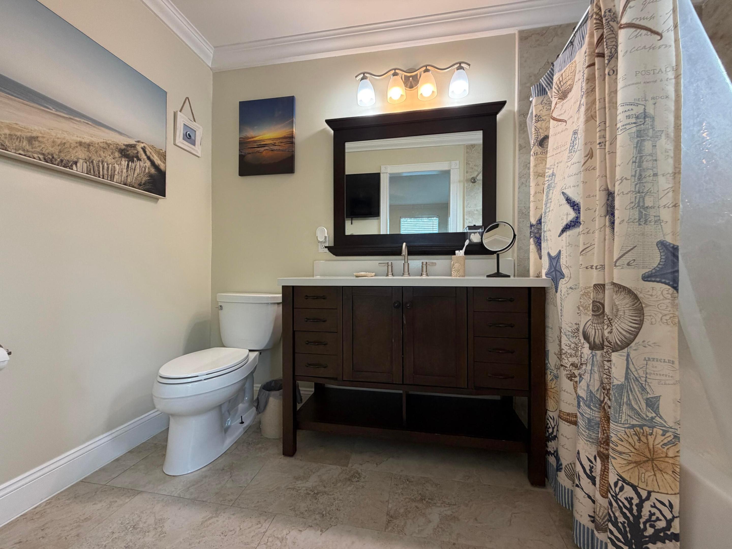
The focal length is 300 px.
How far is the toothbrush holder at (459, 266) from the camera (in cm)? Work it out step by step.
Edge pixels: (458, 255), (458, 277)
Real size ≈ 11.6 cm
Apparent size = 277 − 255 = 22 px
Distance from the camera = focal length × real size ÷ apparent size = 300 × 11.6 ÷ 22 = 158.2 cm
